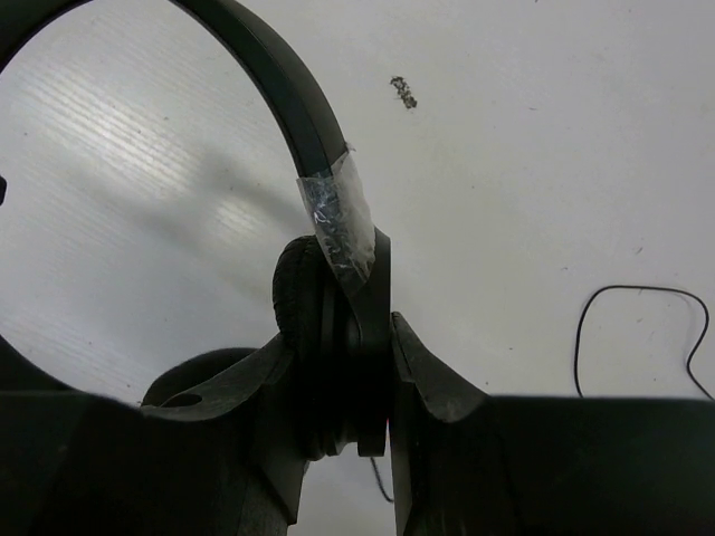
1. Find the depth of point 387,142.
roughly 349mm
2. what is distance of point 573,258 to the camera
roughly 390mm
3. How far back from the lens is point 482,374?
roughly 373mm
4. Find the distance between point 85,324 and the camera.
roughly 304mm
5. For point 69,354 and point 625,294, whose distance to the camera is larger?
point 625,294
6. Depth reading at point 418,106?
roughly 354mm
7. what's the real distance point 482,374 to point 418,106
roughly 229mm
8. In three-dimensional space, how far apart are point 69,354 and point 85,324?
roughly 23mm
